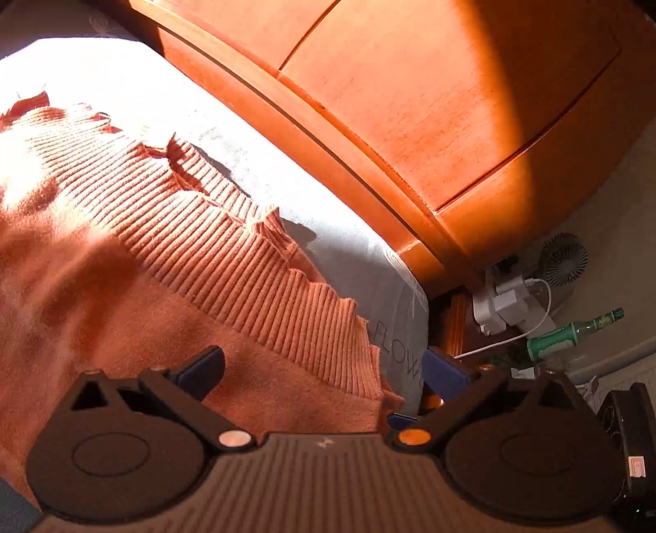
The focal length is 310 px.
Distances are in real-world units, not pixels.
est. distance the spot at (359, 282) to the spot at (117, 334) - 9.8 inches
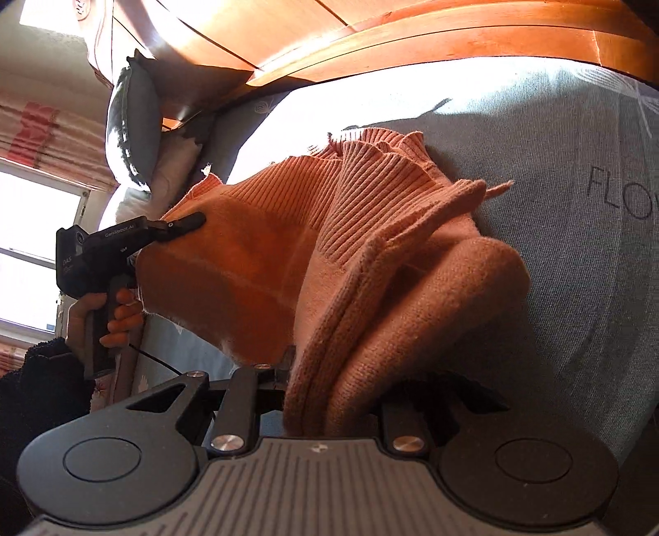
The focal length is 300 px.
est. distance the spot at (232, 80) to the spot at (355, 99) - 14.2 inches
